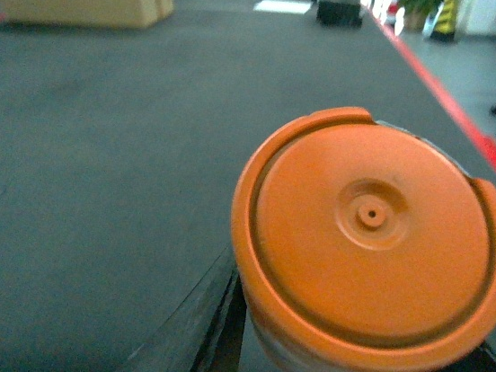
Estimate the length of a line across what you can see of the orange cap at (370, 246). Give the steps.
Physical span ≈ 4.3 cm
Edges: (313, 355), (425, 142)
Apparent span = sqrt((425 - 313)^2 + (355 - 142)^2) = 241 px
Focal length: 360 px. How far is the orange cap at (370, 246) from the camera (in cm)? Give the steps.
Depth = focal length * physical span / apparent span = 360 * 4.3 / 241 = 6.4 cm
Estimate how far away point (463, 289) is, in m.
0.06
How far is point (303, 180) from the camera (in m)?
0.07
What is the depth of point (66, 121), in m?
0.60
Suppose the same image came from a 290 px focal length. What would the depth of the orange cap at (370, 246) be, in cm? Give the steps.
Depth = focal length * physical span / apparent span = 290 * 4.3 / 241 = 5.2 cm
